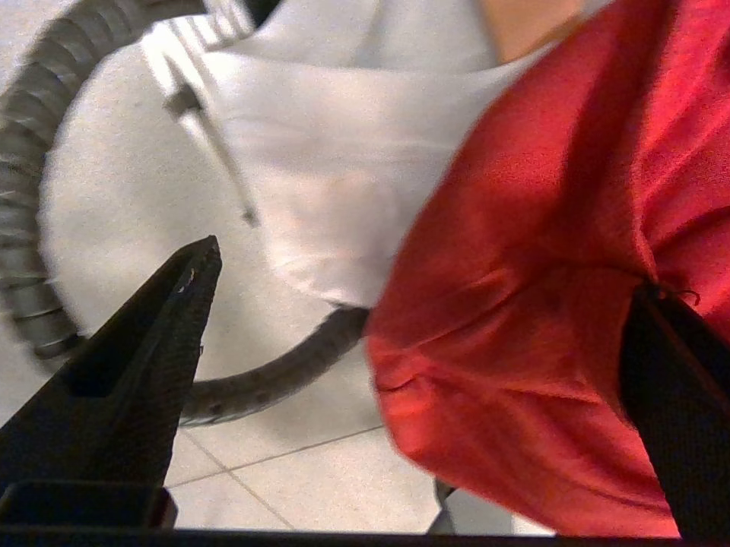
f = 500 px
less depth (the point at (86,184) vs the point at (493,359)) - the point at (493,359)
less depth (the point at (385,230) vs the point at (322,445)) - the point at (385,230)
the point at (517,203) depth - 108 mm
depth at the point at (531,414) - 125 mm
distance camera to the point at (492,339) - 118 mm
